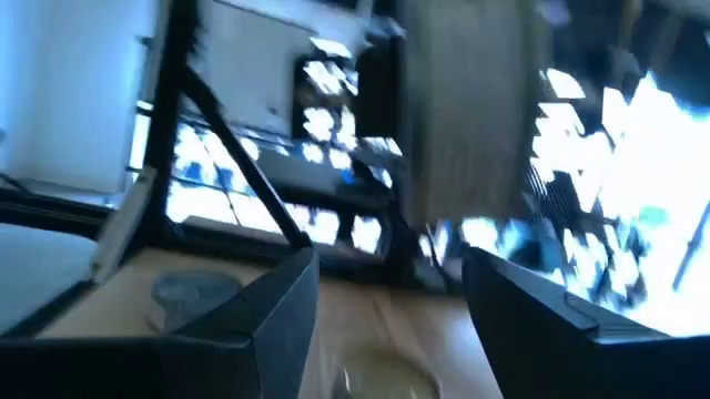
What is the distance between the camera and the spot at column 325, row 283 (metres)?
approx. 0.517 m
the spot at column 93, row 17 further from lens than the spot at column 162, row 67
yes
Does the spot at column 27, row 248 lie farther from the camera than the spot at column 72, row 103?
no
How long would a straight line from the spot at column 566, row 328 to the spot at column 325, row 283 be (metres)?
approx. 0.475 m
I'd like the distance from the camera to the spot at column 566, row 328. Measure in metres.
approx. 0.061 m
